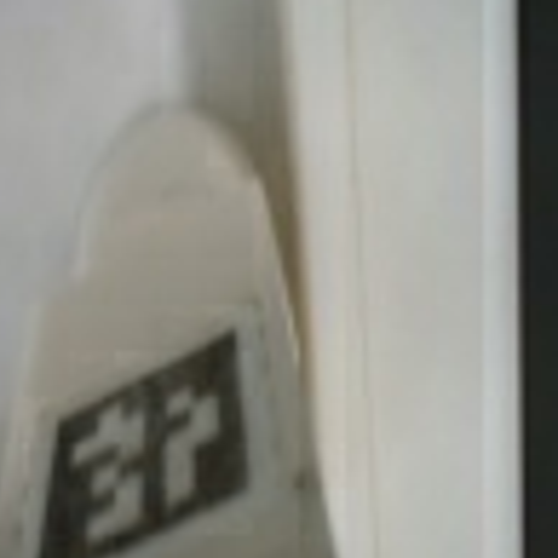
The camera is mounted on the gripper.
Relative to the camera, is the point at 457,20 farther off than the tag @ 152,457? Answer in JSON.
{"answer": true}

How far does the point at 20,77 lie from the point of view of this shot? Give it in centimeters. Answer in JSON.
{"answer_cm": 14.3}

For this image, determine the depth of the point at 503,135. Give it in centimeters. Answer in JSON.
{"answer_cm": 12.6}

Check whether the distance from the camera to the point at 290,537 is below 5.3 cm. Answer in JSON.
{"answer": false}

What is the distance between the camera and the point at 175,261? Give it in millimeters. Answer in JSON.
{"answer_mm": 114}

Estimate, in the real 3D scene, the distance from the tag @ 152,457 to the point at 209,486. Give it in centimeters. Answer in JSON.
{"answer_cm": 0.8}

